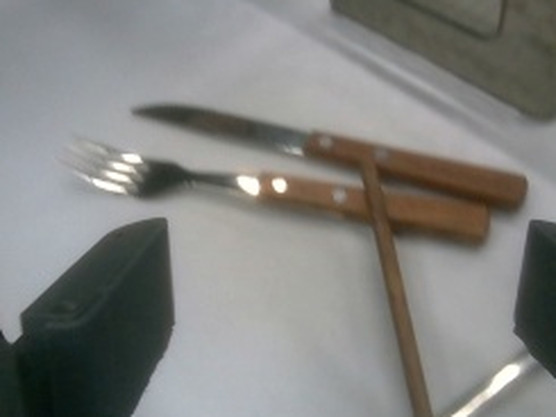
Is point [532, 137] less than 5 inches from the camera? True or false? Answer: false
I need to know if point [209, 180] is closer than 22 inches to the camera. True or false? Answer: true
Find the distance between point [536, 406] and point [466, 302]. Give it in inches. Digits only. Answer: 1.7
